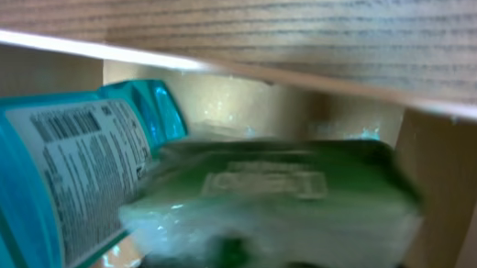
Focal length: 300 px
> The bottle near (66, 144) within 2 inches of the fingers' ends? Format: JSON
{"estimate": false}
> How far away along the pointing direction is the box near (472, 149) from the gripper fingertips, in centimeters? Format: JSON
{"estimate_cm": 6.9}
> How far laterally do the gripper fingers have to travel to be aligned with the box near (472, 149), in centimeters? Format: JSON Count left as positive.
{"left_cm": -10.8}
